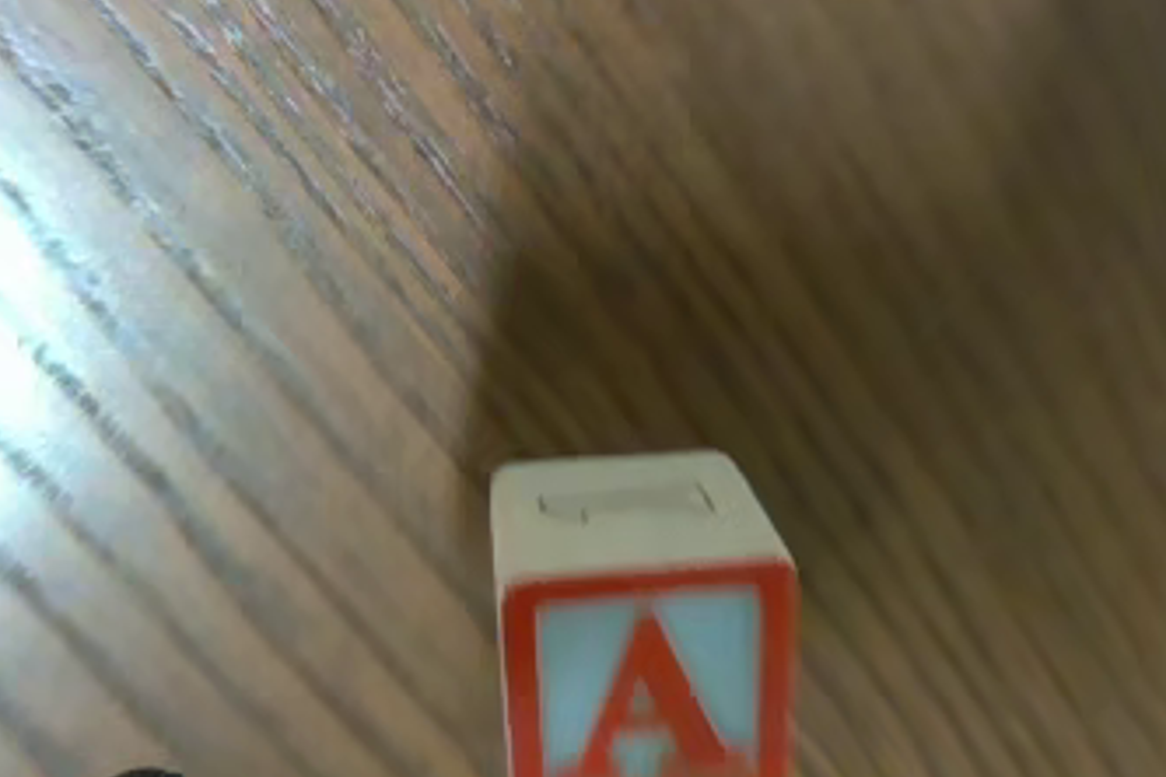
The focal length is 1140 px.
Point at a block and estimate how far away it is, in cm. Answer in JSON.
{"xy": [646, 575], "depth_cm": 11.4}
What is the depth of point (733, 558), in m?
0.116
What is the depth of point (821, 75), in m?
0.132
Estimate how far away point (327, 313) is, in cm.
12.9
